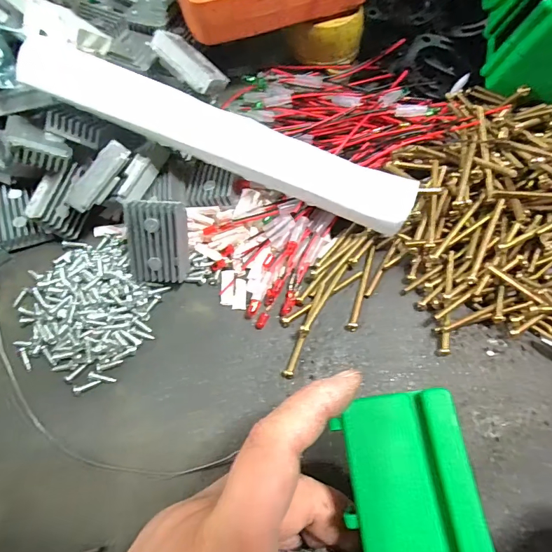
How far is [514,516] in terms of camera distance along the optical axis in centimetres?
18.4

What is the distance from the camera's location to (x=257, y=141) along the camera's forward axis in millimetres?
221

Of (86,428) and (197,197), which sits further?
(197,197)

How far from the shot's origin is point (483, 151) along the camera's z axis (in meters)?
0.23

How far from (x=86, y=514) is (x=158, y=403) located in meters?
0.06

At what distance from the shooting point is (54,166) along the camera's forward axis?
23.7cm

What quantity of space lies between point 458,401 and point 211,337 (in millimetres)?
136

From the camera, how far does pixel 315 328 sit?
0.743ft

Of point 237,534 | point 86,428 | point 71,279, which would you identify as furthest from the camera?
point 71,279

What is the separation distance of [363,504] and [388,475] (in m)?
0.01

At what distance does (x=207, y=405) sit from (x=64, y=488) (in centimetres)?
7.9

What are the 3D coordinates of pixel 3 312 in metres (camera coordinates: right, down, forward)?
(-0.164, 0.022, 0.236)

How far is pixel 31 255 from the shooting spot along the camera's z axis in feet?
0.87

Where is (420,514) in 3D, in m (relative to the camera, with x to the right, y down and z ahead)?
(0.052, 0.086, 0.142)

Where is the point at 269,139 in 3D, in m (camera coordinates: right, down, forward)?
(-0.004, -0.078, 0.222)

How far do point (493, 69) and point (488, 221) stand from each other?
0.09 m

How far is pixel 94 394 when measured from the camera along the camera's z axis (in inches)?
8.45

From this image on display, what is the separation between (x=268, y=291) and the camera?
231 mm

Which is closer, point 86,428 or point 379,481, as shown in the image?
point 379,481

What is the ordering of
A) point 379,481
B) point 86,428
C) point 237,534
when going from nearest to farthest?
1. point 237,534
2. point 379,481
3. point 86,428

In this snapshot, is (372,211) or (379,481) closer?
(379,481)

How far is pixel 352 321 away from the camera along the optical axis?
0.22 meters

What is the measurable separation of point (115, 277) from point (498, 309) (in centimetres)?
21.8
